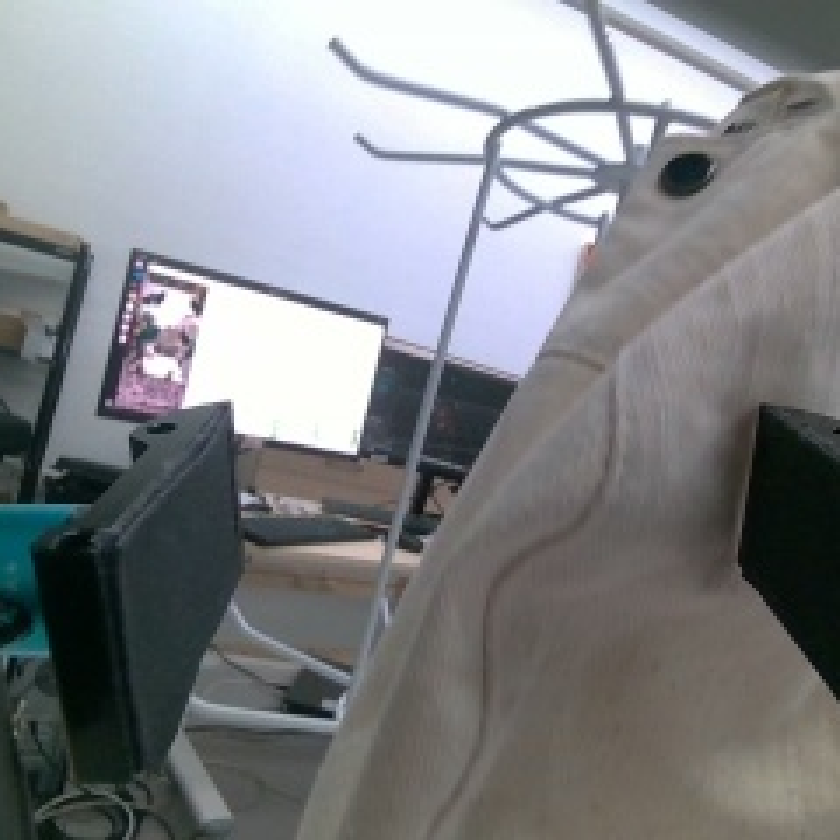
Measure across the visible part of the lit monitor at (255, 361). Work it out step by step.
Actual size ≈ 59.2 cm
Opposite edges: (118, 332), (371, 387)
Size in pixels = sqrt((371 - 118)^2 + (387 - 332)^2) = 259 px
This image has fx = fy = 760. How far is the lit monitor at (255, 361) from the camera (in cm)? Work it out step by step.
Distance from the camera = focal length * actual size / size in pixels = 760 * 59.2 / 259 = 173.7 cm
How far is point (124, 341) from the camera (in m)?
1.621
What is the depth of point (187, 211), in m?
2.923
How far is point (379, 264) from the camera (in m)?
3.159
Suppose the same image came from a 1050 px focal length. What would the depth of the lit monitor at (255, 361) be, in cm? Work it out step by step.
Distance from the camera = focal length * actual size / size in pixels = 1050 * 59.2 / 259 = 240.0 cm
